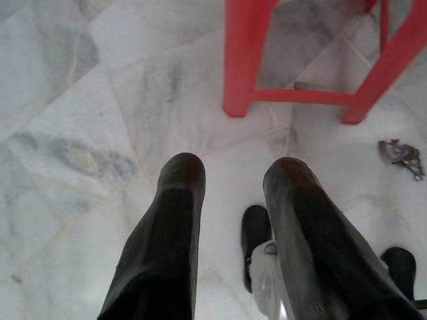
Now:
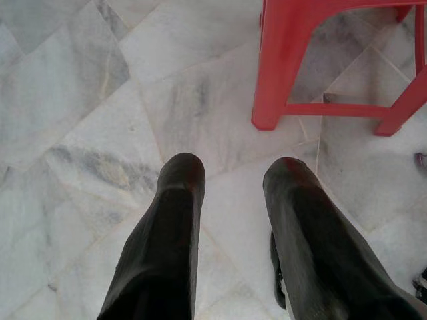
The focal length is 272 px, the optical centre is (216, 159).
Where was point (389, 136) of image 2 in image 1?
[356, 124]
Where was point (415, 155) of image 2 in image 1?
[378, 142]
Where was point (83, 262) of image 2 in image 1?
[50, 251]
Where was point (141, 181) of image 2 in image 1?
[111, 168]
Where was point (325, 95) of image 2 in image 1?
[296, 83]
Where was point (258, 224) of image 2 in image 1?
[228, 211]
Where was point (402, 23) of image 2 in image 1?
[370, 13]
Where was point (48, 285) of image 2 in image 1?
[12, 276]
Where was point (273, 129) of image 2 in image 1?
[243, 115]
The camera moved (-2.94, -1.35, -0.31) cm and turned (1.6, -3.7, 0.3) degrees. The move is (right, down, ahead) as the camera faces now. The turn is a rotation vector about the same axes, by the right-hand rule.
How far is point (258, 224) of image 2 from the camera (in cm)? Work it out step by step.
Match in image 1: (228, 211)
Lens distortion: small
With the camera's turn undone = (228, 211) rotated by (-1.6, 3.7, -0.3) degrees = (246, 219)
Disparity in x = 246 - 258 = -12 px
Pixels from centre = 246 - 216 = 30 px
Depth = (focal length · move right - pixels from centre · move ahead) / disparity = (272 · (-2.94) - 30 · (-0.31)) / (-12) = (-799.68 - (-9.3)) / (-12) = -790.38 / (-12) = 65.9 cm
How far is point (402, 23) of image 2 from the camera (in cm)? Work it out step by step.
Match in image 1: (370, 13)
Lens distortion: small
With the camera's turn undone = (370, 13) rotated by (-1.6, 3.7, -0.3) degrees = (391, 16)
Disparity in x = 391 - 402 = -11 px
Pixels from centre = 391 - 216 = 175 px
Depth = (focal length · move right - pixels from centre · move ahead) / disparity = (272 · (-2.94) - 175 · (-0.31)) / (-11) = (-799.68 - (-54.25)) / (-11) = -745.43 / (-11) = 67.8 cm
